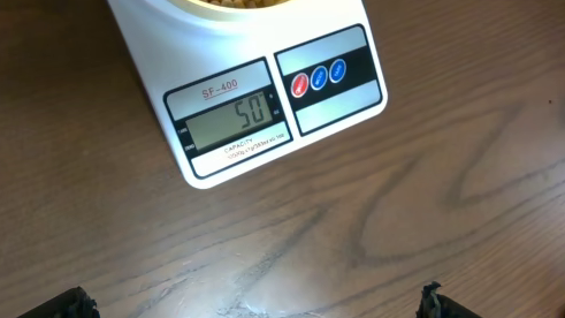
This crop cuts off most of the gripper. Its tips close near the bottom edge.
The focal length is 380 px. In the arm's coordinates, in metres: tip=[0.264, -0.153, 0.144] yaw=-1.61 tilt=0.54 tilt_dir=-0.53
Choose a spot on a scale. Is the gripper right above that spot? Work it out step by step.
Scale: at (262, 78)
Spot straight below the gripper: (192, 238)
Error right in the image: about 0.038 m
Error up in the image: about 0.101 m
Image right, in the arm's axes = (cos(yaw), sin(yaw)) = (cos(-1.61), sin(-1.61)) = (-0.039, -0.999)
Image up, in the arm's axes = (-sin(yaw), cos(yaw)) = (0.999, -0.039)
Move = error right * image right + error up * image up = 0.038 * (-0.039, -0.999) + 0.101 * (0.999, -0.039) = (0.099, -0.042) m
New position = tip + move = (0.264, -0.153) + (0.099, -0.042) = (0.363, -0.195) m
Length of the move = sqrt(0.099^2 + (-0.042)^2) = 0.108 m
Lined up (within 0.02 m)? 0.108 >= 0.02, so no
